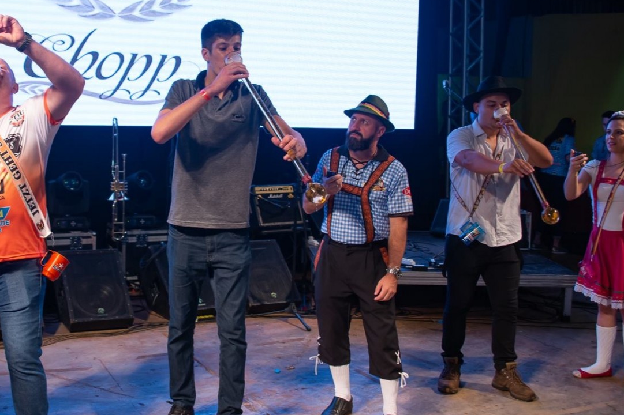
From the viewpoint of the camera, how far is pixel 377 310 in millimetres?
3620

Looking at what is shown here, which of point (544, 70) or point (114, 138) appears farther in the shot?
point (544, 70)

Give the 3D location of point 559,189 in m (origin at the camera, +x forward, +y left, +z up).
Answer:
(10.03, -3.17, 0.24)

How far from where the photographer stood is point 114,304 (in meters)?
5.45

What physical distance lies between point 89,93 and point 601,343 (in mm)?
4216

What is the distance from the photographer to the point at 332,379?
434 cm

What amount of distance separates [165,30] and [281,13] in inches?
44.9

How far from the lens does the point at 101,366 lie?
15.1 feet

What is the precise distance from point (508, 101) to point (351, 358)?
1.87 metres

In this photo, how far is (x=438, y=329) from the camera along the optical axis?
5958mm

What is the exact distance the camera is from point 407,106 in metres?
7.60

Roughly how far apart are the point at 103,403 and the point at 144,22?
3.45 metres

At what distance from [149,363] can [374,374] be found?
172cm

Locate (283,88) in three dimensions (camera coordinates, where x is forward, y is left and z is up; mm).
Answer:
(6794, 266, 1103)

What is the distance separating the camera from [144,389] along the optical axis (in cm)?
424

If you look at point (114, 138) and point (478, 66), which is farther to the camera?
point (478, 66)

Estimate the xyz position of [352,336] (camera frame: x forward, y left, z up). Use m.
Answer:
(5.61, -0.29, -0.96)

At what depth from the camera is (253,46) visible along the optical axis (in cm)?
659

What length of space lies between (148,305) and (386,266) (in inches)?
120

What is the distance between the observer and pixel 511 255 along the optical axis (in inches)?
171

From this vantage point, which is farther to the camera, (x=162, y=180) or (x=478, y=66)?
(x=478, y=66)

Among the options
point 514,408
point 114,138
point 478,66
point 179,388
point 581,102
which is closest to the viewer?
point 179,388

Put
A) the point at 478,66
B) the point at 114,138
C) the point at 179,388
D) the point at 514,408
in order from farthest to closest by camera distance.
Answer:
1. the point at 478,66
2. the point at 114,138
3. the point at 514,408
4. the point at 179,388
